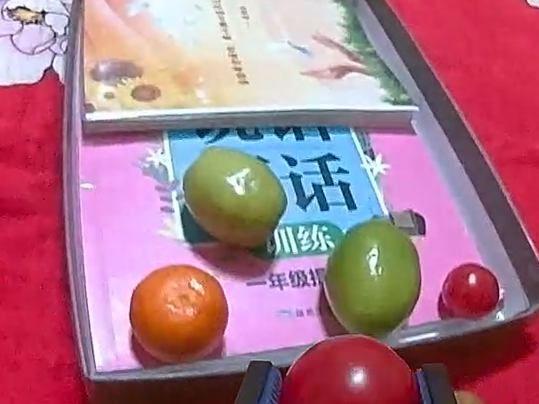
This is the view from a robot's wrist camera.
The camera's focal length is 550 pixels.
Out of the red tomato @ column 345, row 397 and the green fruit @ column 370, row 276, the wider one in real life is the green fruit.
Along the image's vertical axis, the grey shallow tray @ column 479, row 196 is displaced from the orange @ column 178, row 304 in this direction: up.
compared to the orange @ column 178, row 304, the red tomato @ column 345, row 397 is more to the right in this shot.
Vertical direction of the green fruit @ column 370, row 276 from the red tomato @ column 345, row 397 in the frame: up
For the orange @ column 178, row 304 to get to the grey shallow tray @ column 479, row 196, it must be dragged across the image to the right.
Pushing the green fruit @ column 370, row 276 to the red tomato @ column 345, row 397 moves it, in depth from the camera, closer
